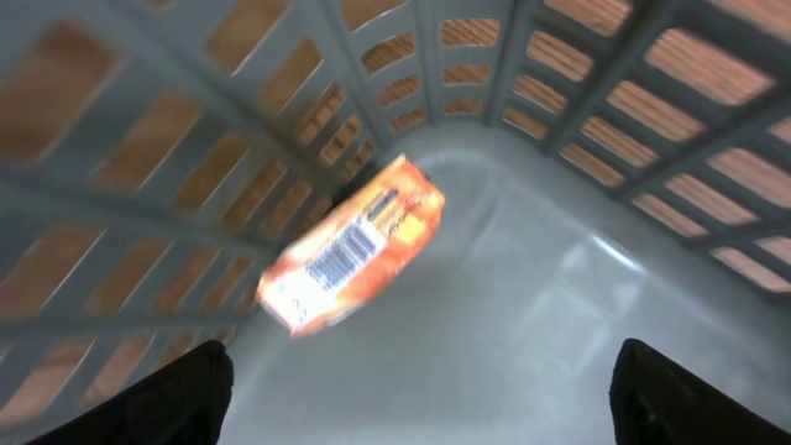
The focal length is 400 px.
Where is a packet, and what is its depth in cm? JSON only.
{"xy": [334, 270], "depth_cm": 14.9}
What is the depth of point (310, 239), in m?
0.152
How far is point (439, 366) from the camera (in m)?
0.187
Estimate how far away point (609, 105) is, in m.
0.126
